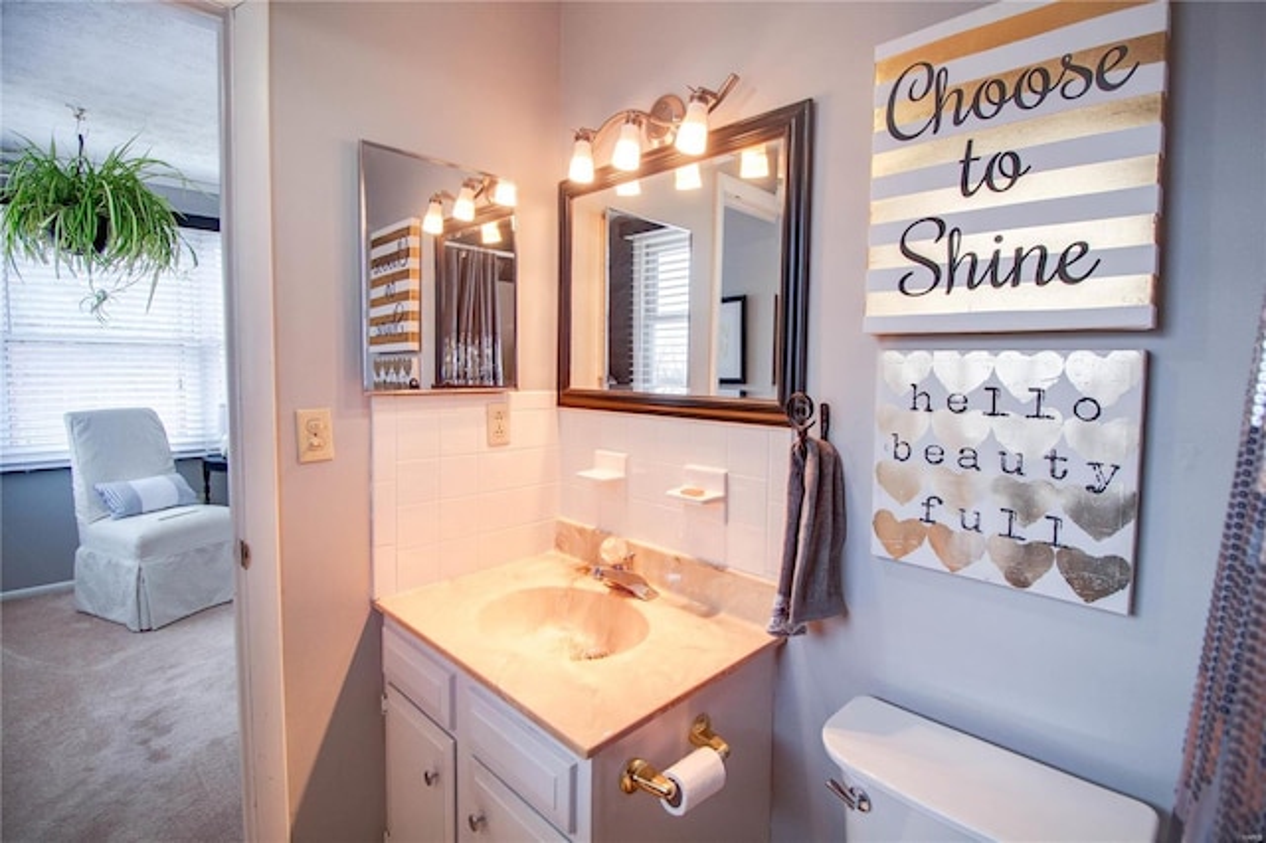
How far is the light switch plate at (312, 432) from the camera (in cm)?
128.3
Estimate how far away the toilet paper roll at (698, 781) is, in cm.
94.5
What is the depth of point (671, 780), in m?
0.960
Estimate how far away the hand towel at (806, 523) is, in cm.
113.1
